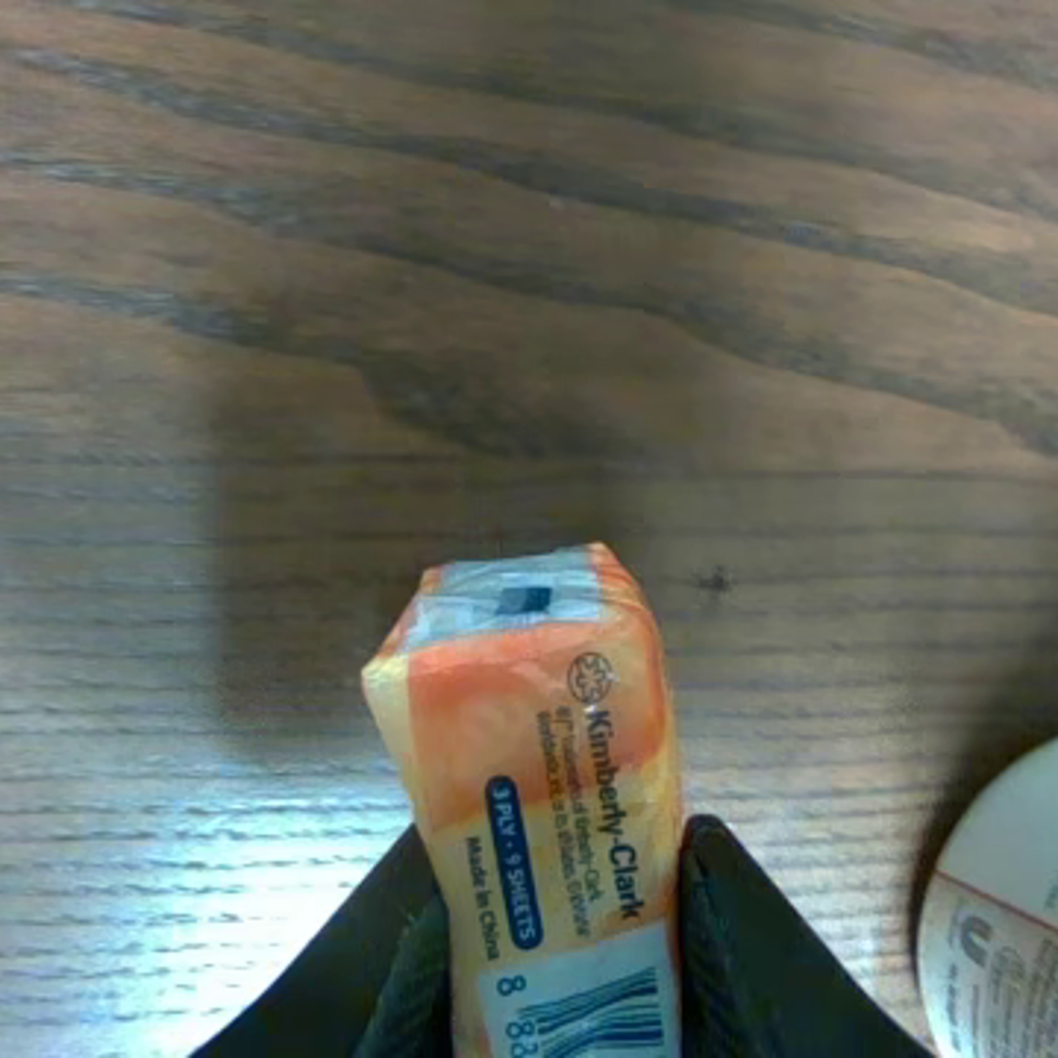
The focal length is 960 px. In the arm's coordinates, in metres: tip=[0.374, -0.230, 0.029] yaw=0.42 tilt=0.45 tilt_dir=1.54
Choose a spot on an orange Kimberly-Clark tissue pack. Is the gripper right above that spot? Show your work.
Orange Kimberly-Clark tissue pack: pixel (536, 721)
Where the gripper would land: (547, 867)
Gap right in the image ≈ -0.004 m
Gap up in the image ≈ 0.019 m
Image right, in the arm's axes = (cos(yaw), sin(yaw)) = (cos(0.42), sin(0.42)) = (0.913, 0.408)
Image up, in the arm's axes = (-sin(yaw), cos(yaw)) = (-0.408, 0.913)
Move = gap right × image right + gap up × image up = -0.004 × (0.913, 0.408) + 0.019 × (-0.408, 0.913) = (-0.011, 0.016) m
Target = tip + move = (0.374, -0.230) + (-0.011, 0.016) = (0.363, -0.214) m
Distance to move = √((-0.011)² + 0.016²) = 0.019 m
Lined up (within 0.02 m)? 0.019 < 0.02, so yes
